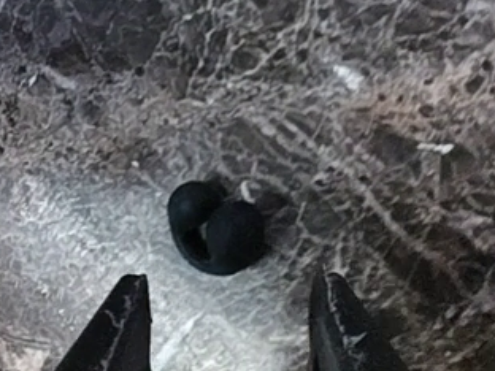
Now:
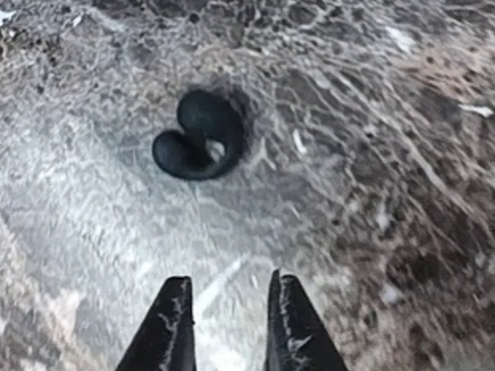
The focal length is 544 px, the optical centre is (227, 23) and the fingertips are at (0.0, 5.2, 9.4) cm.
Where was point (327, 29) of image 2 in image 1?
[271, 73]
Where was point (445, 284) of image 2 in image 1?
[412, 340]
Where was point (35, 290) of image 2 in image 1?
[3, 349]
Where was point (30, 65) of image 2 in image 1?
out of view
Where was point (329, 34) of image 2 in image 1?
[273, 78]
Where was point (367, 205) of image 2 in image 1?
[321, 257]
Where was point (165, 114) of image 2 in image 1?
[115, 170]
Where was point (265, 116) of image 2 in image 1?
[212, 168]
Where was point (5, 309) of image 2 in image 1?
out of view
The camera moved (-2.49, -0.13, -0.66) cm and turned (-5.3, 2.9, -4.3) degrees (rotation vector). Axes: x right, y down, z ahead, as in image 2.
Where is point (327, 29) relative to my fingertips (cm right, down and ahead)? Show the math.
Match in image 1: (271, 73)
Lens distortion: small
Corrected for the turn = (271, 73) rotated by (5.3, -2.9, 4.3) degrees = (241, 25)
Disparity in x = 241 - 327 = -86 px
Pixels from centre = 241 - 227 = 14 px
Depth = (focal length * move right - pixels from centre * move ahead) / disparity = (544 * (-2.49) - 14 * (-0.66)) / (-86) = (-1354.56 - (-9.24)) / (-86) = -1345.32 / (-86) = 15.6 cm
Right of the camera = (x - centre x) * depth / focal length = (327 - 227) * 15.6 / 544 = 2.9 cm
Down from the camera = (y - centre y) * depth / focal length = (29 - 23) * 15.6 / 544 = 0.2 cm
Offset = (right, down, depth) - fingertips = (2.9, 0.2, 15.6) - (0.0, 5.2, 9.4) = (2.9, -5.0, 6.2) cm
Is that point where the fingertips would close? no
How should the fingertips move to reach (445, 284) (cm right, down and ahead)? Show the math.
Match in image 1: (412, 340)
Lens distortion: too large to triangulate
Depth: about 12.6 cm
Right of the camera: about 5.8 cm
Down from the camera: about 7.0 cm
Offset = (right, down, depth) - fingertips = (5.8, 7.0, 12.6) - (0.0, 5.2, 9.4) = (5.8, 1.8, 3.2) cm
Is that point where the fingertips would close? no
